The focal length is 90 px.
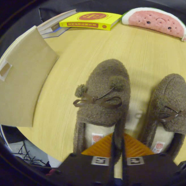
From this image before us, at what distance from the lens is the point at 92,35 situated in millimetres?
284

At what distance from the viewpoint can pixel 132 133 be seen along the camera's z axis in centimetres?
14.8

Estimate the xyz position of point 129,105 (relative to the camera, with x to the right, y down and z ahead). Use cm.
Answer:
(7.3, 2.9, 17.0)

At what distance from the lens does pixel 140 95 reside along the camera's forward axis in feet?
0.562

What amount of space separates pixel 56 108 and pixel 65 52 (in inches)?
8.09

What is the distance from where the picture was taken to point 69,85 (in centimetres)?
22.0

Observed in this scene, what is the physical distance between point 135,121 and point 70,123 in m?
0.139

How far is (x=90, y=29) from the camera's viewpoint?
0.307m

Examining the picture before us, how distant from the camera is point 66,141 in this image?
0.583 feet

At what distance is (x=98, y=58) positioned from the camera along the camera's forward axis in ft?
0.759

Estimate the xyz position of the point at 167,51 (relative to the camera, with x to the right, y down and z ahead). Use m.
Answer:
(0.232, -0.166, 0.195)

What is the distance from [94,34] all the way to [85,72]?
0.208 m

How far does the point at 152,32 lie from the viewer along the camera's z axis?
0.239 meters

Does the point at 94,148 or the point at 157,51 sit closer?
the point at 94,148

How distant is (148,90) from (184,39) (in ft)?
1.239

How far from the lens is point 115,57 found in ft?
0.725

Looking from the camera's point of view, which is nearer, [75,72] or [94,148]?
[94,148]

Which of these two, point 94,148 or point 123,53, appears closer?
point 94,148

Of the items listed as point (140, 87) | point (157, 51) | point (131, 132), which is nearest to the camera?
point (131, 132)

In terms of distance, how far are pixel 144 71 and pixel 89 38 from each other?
0.786ft

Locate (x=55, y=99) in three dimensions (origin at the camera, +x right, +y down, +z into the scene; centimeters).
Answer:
(-9.8, 1.9, 21.8)

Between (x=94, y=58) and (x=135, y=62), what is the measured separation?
4.36 inches

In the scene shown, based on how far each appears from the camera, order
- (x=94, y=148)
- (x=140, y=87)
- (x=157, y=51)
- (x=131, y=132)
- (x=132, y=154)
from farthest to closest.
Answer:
1. (x=157, y=51)
2. (x=140, y=87)
3. (x=131, y=132)
4. (x=94, y=148)
5. (x=132, y=154)
